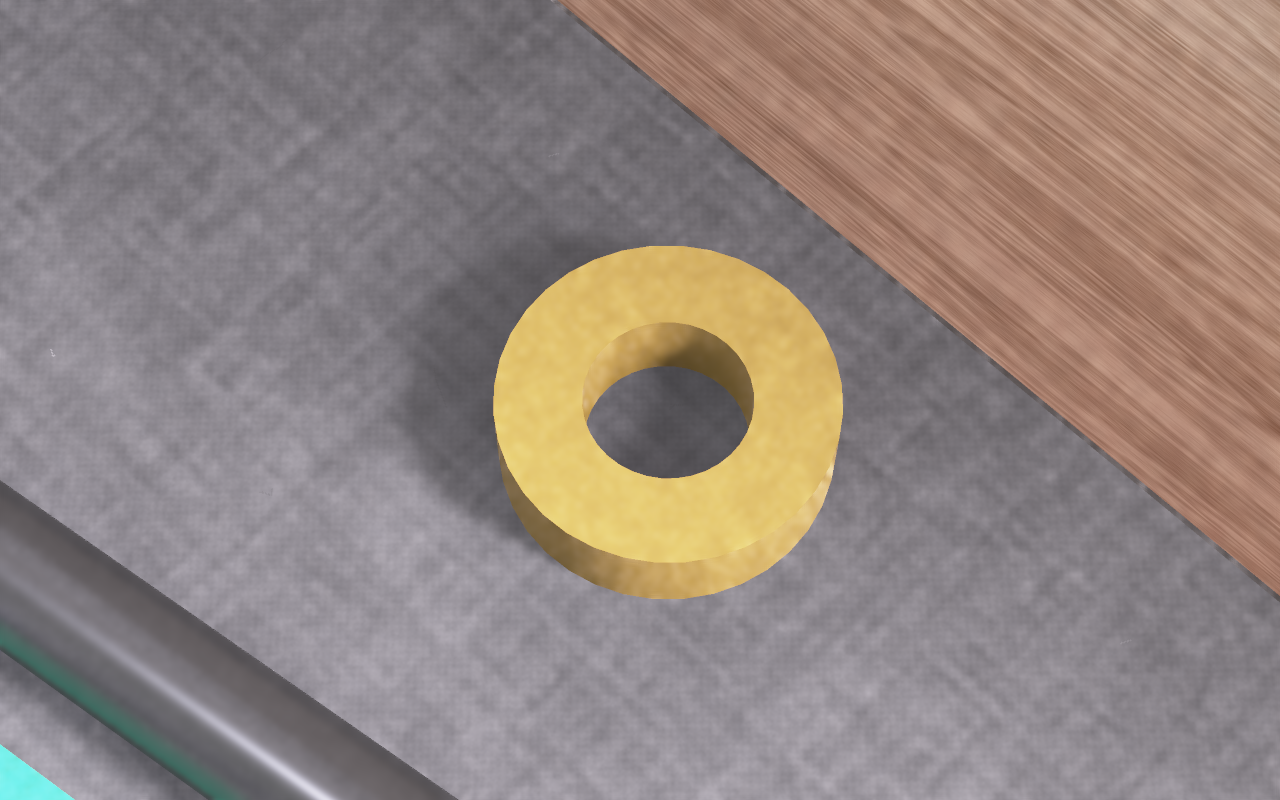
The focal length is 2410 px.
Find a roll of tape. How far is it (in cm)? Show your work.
Location: (697, 333)
Edges: (668, 246), (668, 598)
Apparent size = 598 − 246 = 352 px
Real size ≈ 6.7 cm
Distance from the camera = focal length × real size / apparent size = 2410 × 6.7 / 352 = 45.9 cm
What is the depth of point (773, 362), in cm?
45.1
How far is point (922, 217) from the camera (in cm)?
62.8
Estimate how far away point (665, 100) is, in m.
0.497
